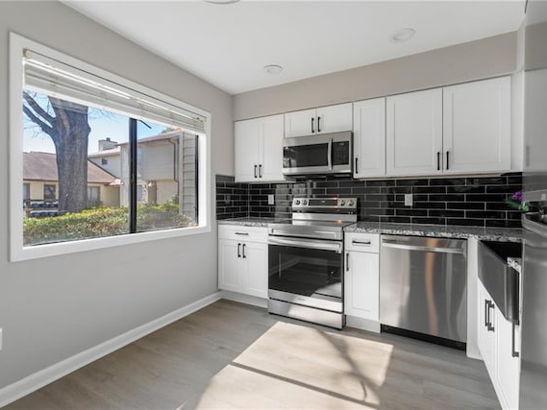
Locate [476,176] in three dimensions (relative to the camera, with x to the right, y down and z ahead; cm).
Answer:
(188, -27, 250)

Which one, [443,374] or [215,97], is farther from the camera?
[215,97]

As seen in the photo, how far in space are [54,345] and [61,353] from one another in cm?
9

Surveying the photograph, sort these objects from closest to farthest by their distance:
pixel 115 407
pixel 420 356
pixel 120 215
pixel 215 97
pixel 115 407, pixel 420 356, pixel 120 215, pixel 215 97

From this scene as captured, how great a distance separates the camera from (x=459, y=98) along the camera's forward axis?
7.77 feet

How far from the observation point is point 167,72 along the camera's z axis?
267 cm

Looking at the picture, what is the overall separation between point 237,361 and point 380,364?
1042 mm

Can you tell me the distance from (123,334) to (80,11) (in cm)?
245

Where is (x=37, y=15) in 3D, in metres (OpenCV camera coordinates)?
(-1.47, -1.19, 1.76)

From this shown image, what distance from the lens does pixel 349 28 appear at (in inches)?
84.0

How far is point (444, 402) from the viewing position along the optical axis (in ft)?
5.22

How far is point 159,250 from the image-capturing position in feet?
8.54

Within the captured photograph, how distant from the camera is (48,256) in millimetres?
1824

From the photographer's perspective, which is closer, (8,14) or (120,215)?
(8,14)

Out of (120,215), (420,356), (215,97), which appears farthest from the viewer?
(215,97)

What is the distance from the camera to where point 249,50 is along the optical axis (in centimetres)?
246

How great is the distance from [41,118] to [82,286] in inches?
47.5

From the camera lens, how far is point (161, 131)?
281 cm

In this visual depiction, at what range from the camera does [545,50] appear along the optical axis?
520 millimetres

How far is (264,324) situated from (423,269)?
1.52 metres

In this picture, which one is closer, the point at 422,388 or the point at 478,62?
the point at 422,388

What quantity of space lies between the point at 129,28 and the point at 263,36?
104 cm

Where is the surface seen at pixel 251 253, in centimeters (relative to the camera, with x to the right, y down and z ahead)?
(-24, 55, 309)
